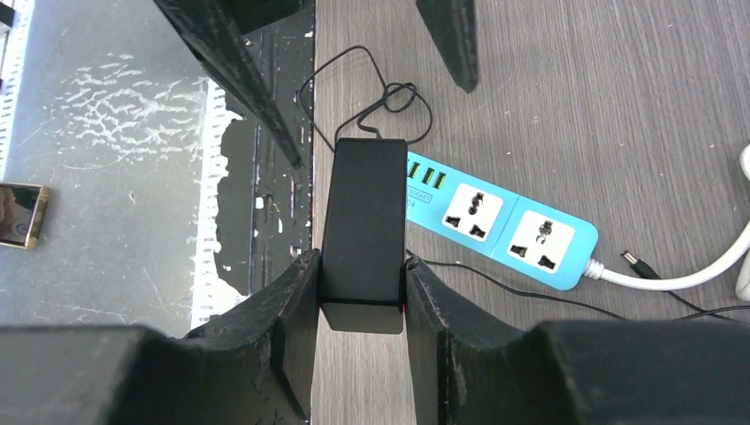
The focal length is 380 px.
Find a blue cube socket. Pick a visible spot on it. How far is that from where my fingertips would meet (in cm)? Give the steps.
Where the fingertips would meet: pixel (362, 263), depth ≈ 14.9 cm
Blue cube socket: pixel (538, 239), depth ≈ 25.6 cm
Ahead = object depth - fingertip depth = 25.6 - 14.9 = 10.7 cm
Right of the fingertips ≈ 11.5 cm
Down from the fingertips ≈ -0.3 cm
Distance = √(ahead² + right² + down²) = √(10.7² + 11.5² + (-0.3)²) = 15.7 cm
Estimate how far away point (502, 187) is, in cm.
29.9
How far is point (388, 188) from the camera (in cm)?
14.4
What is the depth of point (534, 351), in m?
0.040
